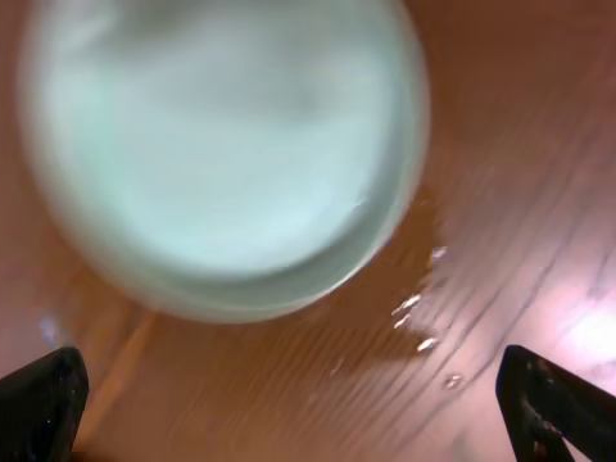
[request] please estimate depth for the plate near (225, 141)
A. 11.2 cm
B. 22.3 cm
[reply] B
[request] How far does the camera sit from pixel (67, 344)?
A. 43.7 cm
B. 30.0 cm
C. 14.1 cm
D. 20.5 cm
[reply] B
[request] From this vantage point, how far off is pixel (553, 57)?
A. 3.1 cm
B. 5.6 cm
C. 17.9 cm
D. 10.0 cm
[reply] C
